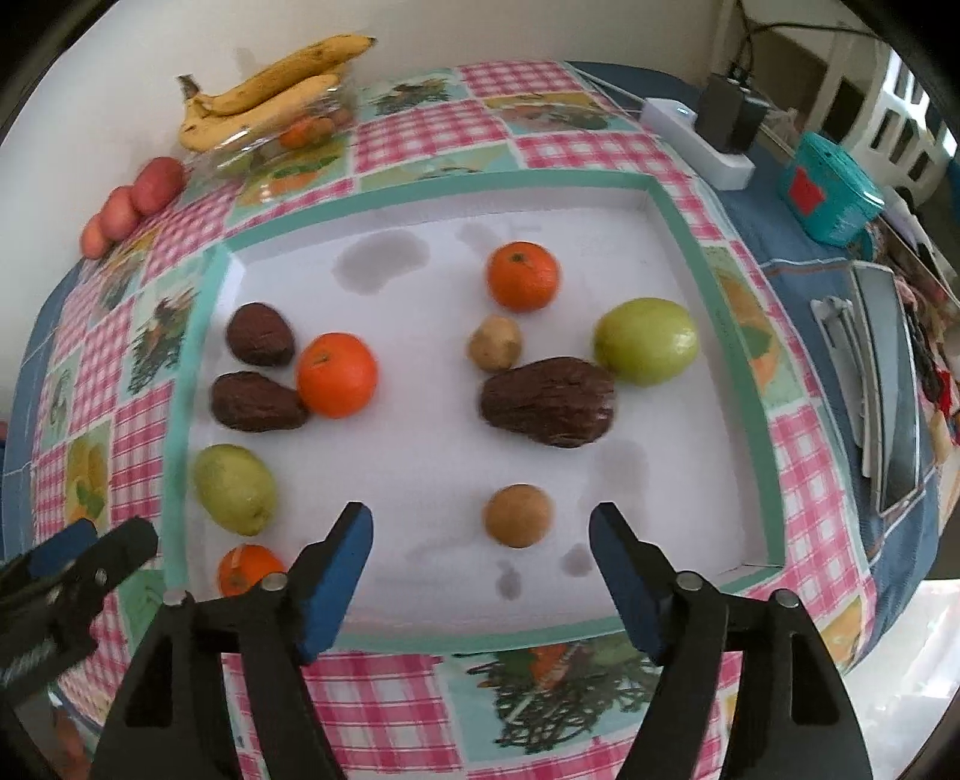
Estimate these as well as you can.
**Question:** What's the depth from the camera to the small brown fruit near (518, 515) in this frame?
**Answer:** About 5 inches.

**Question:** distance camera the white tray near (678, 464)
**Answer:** 6 inches, roughly.

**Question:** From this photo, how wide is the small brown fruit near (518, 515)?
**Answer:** Around 1 inch, I'd say.

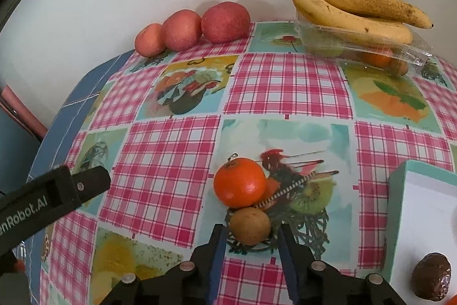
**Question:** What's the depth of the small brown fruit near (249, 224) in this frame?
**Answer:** About 5 inches.

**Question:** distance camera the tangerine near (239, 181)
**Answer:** 5 inches, roughly.

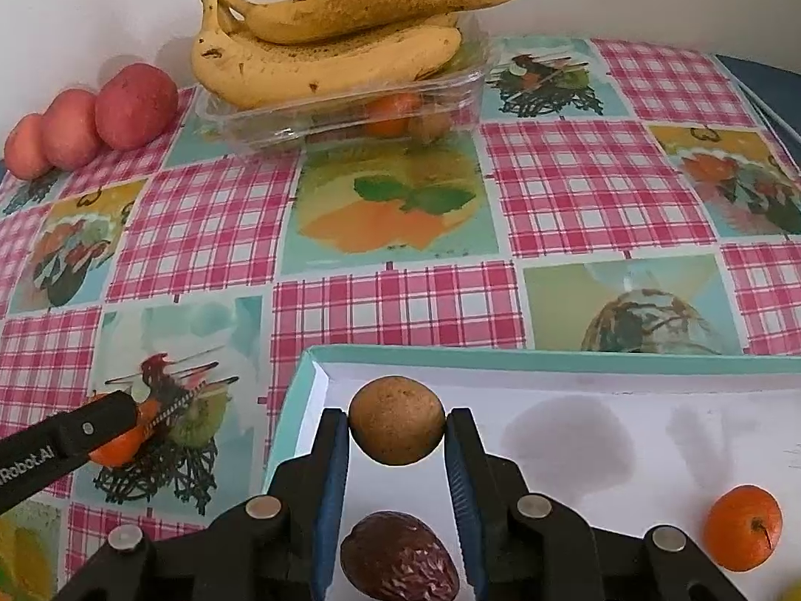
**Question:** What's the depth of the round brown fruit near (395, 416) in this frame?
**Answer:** About 5 inches.

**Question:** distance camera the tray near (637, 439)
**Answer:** 7 inches, roughly.

